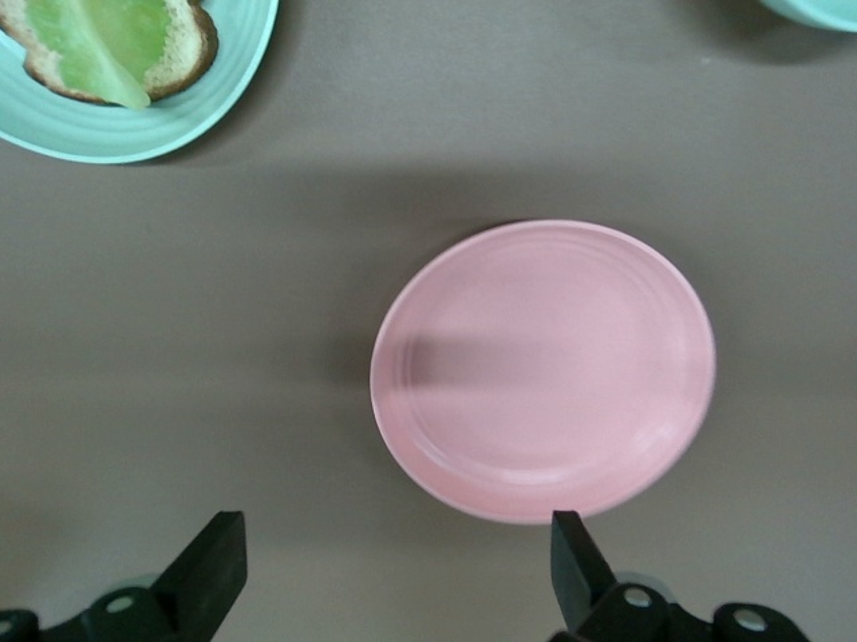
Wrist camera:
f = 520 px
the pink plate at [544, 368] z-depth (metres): 0.32
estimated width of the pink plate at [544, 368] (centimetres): 20
